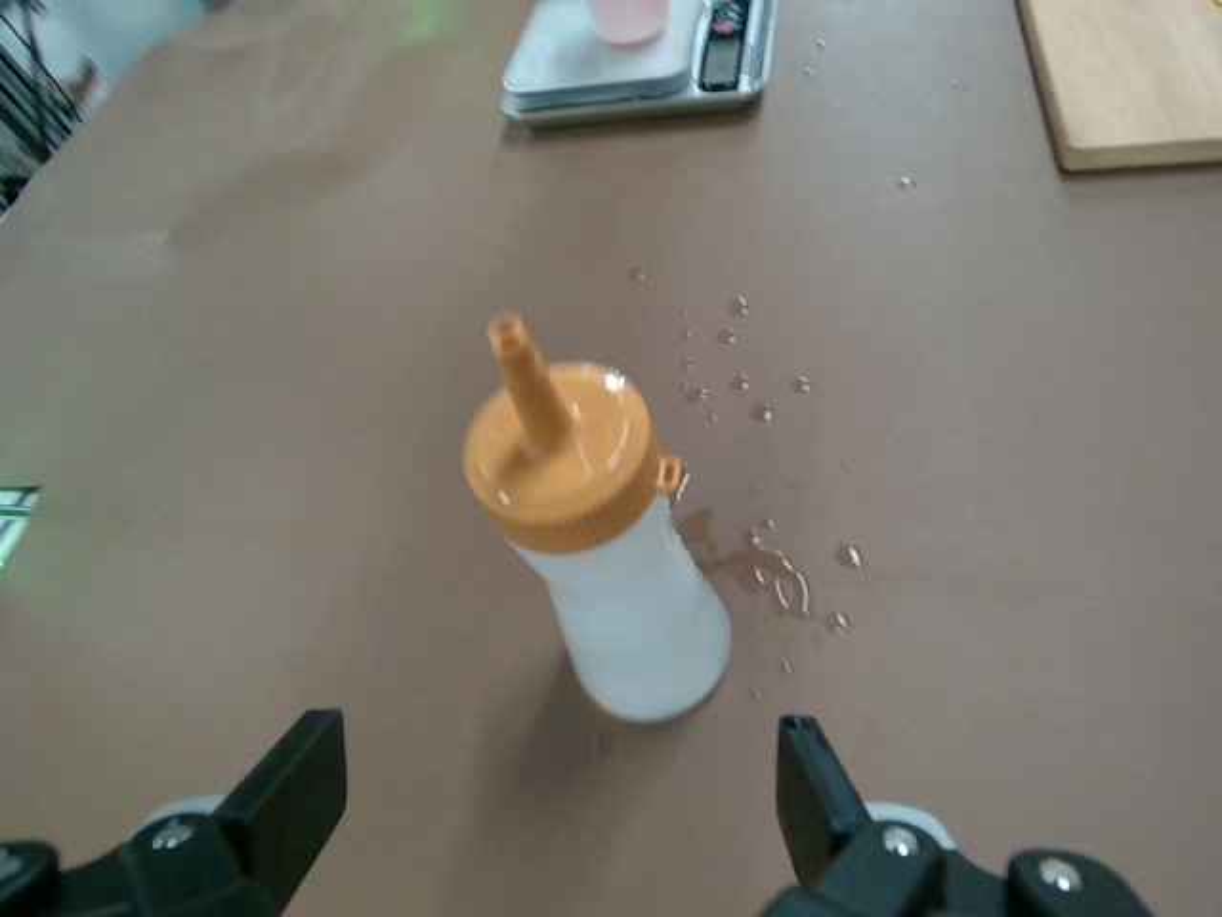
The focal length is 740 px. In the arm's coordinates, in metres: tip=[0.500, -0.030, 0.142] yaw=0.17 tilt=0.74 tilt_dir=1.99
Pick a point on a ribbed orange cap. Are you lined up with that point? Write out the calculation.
Ribbed orange cap: pixel (566, 467)
Where the gripper would land if lowered vertically: (672, 828)
Gap right in the picture: about 0.001 m
Gap up in the picture: about 0.065 m
Picture right, in the arm's axes = (cos(yaw), sin(yaw)) = (cos(0.17), sin(0.17)) = (0.986, 0.169)
Picture up, in the arm's axes = (-sin(yaw), cos(yaw)) = (-0.169, 0.986)
Move = gap right * picture right + gap up * picture up = 0.001 * (0.986, 0.169) + 0.065 * (-0.169, 0.986) = (-0.010, 0.064) m
New position = tip + move = (0.500, -0.030) + (-0.010, 0.064) = (0.490, 0.034) m
Length of the move = sqrt((-0.010)^2 + 0.064^2) = 0.065 m
Lined up (within 0.02 m)? 0.065 >= 0.02, so no
